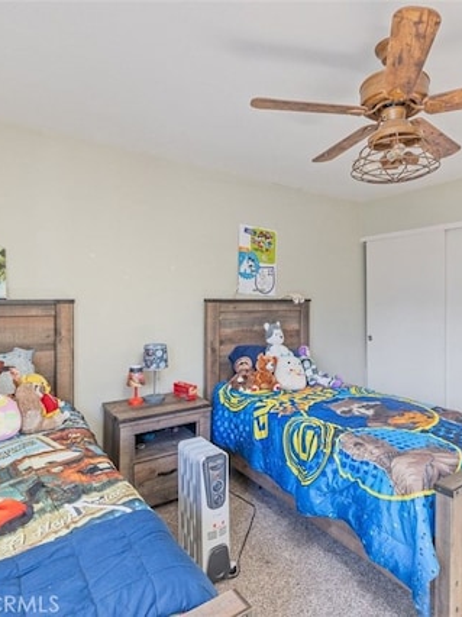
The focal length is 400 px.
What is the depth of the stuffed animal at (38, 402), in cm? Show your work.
Edge pixels: (33, 373), (45, 431)
Real size ≈ 29.8 cm
Size in the image = √((45 − 33)² + (431 − 373)²) = 59 px
Distance from the camera = focal length × real size ÷ size in the image = 400 × 29.8 ÷ 59 = 202.0 cm
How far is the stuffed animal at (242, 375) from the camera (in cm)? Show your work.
Edge pixels: (247, 356), (238, 390)
Real size ≈ 26.1 cm
Size in the image = √((247 − 238)² + (390 − 356)²) = 35 px
Distance from the camera = focal length × real size ÷ size in the image = 400 × 26.1 ÷ 35 = 298.3 cm
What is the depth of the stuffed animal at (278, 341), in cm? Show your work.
Edge pixels: (277, 321), (277, 357)
Real size ≈ 28.8 cm
Size in the image = 357 − 321 = 36 px
Distance from the camera = focal length × real size ÷ size in the image = 400 × 28.8 ÷ 36 = 320.0 cm
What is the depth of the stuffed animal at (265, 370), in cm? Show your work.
Edge pixels: (265, 353), (265, 391)
Real size ≈ 27.4 cm
Size in the image = 391 − 353 = 38 px
Distance from the camera = focal length × real size ÷ size in the image = 400 × 27.4 ÷ 38 = 288.4 cm
